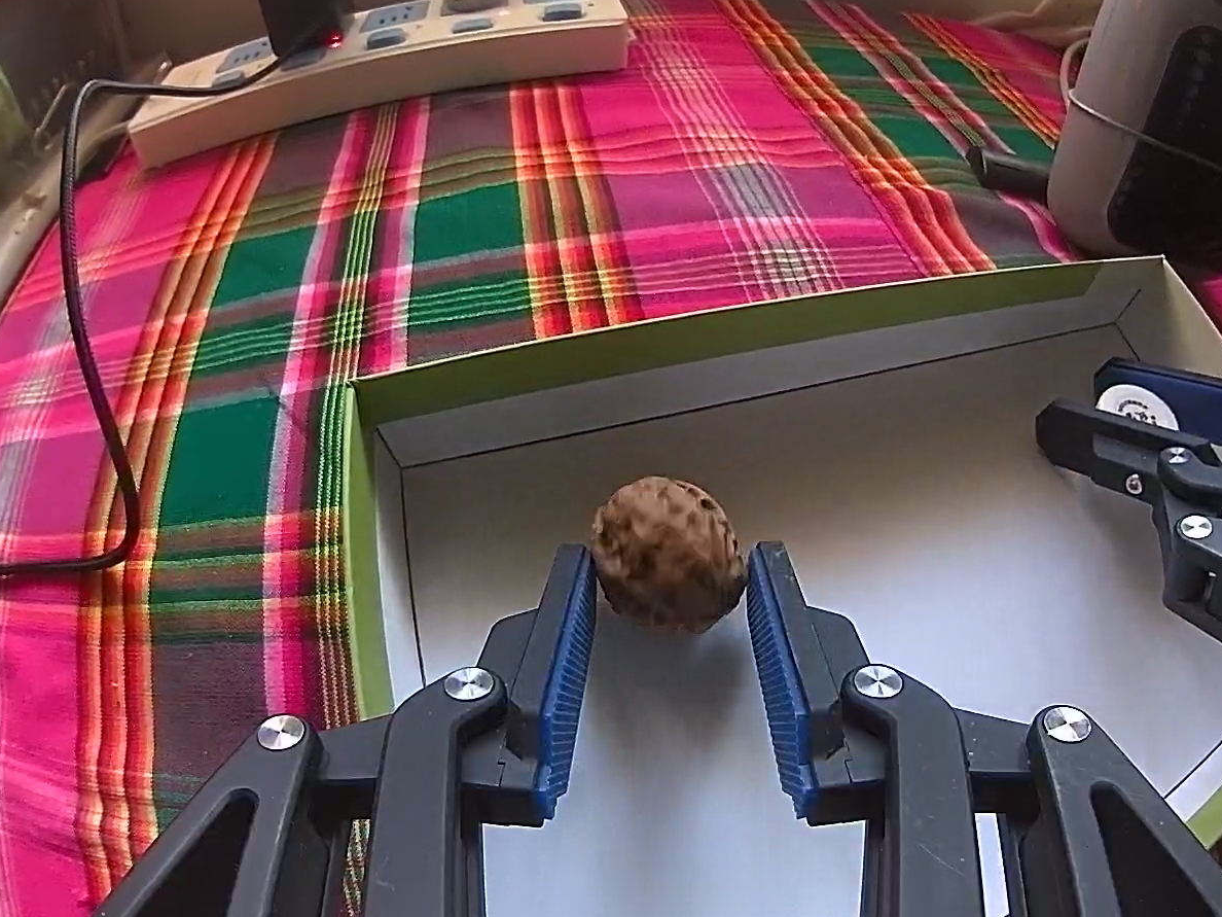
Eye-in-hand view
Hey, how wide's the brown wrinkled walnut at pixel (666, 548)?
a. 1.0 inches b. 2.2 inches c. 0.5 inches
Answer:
a. 1.0 inches
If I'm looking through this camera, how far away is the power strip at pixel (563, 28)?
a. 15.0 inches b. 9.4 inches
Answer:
b. 9.4 inches
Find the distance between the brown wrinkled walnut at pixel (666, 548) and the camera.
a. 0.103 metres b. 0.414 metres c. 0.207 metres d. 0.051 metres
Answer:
a. 0.103 metres
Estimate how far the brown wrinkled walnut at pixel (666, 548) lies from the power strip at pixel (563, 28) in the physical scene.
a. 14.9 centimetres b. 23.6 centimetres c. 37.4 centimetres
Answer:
b. 23.6 centimetres
